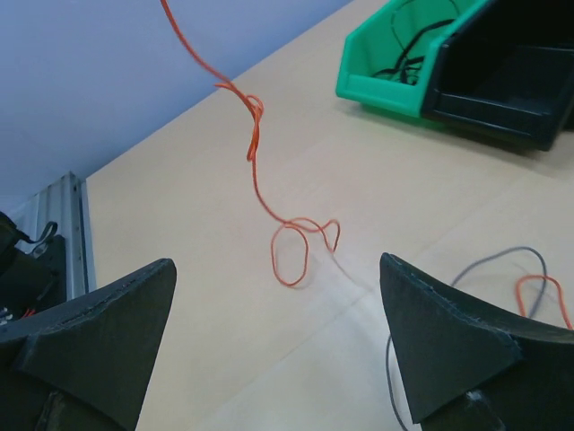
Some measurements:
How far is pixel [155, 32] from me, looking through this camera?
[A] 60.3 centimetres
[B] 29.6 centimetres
A
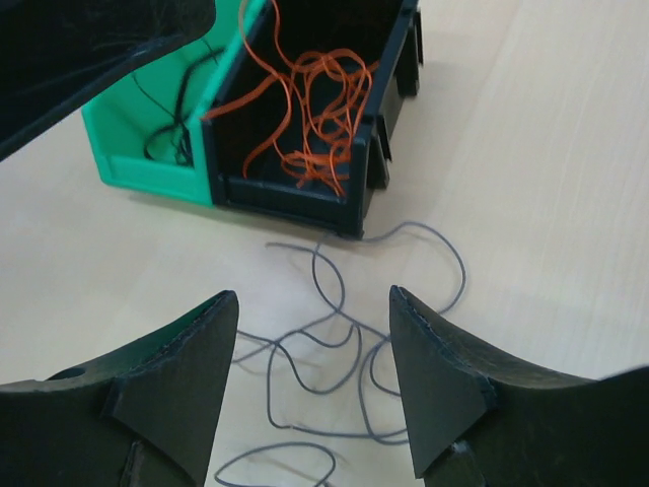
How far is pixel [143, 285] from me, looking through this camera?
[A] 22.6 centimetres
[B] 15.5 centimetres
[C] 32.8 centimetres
C
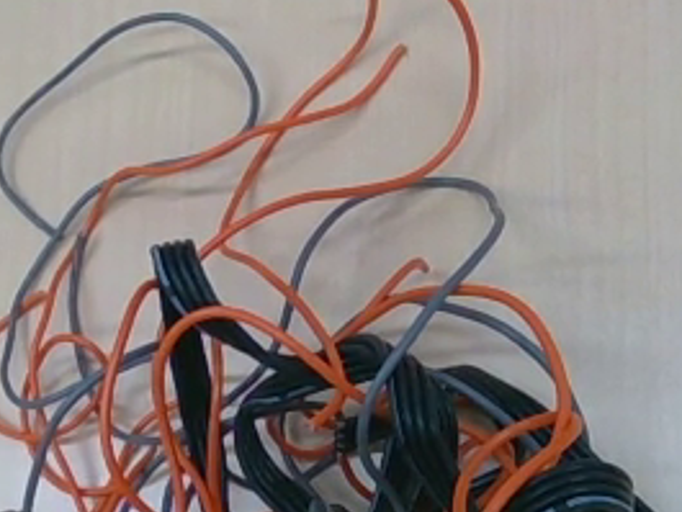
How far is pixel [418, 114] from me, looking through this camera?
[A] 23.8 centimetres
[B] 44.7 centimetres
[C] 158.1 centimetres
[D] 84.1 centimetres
A
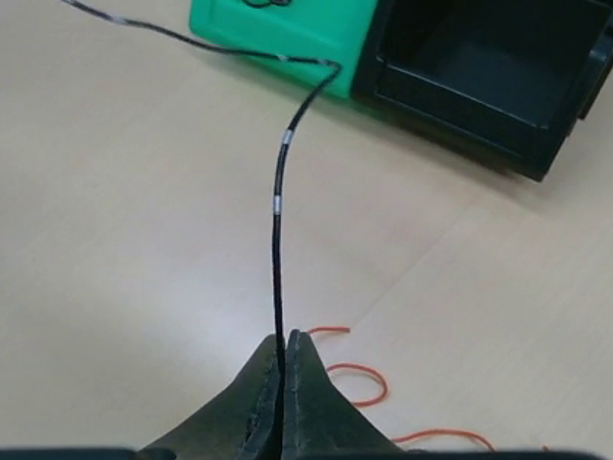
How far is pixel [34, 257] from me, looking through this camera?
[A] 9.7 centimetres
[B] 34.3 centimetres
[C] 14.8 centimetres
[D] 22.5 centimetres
B
